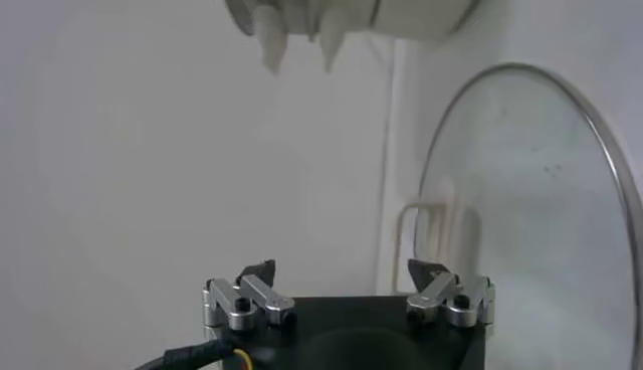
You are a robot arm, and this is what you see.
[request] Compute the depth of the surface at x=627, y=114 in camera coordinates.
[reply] 5.9 in
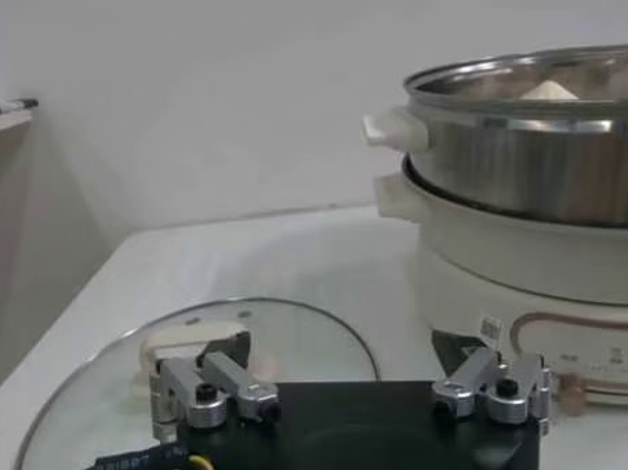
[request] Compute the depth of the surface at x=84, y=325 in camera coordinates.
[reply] 19.9 in
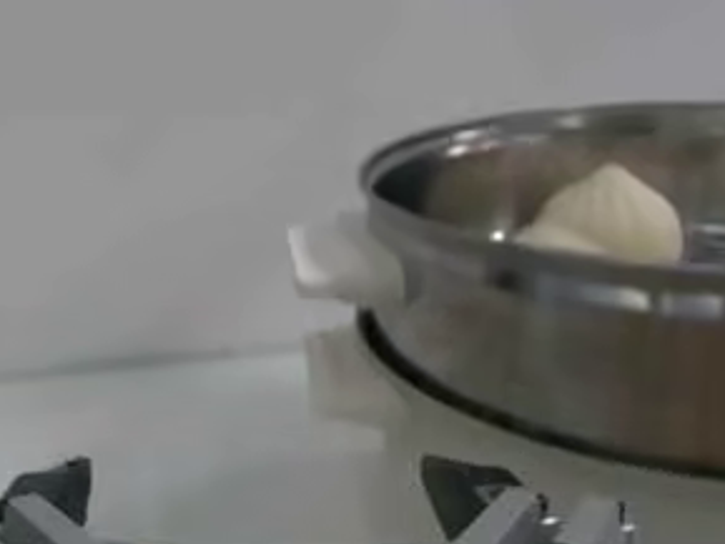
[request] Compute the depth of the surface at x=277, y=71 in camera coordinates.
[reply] 25.7 in
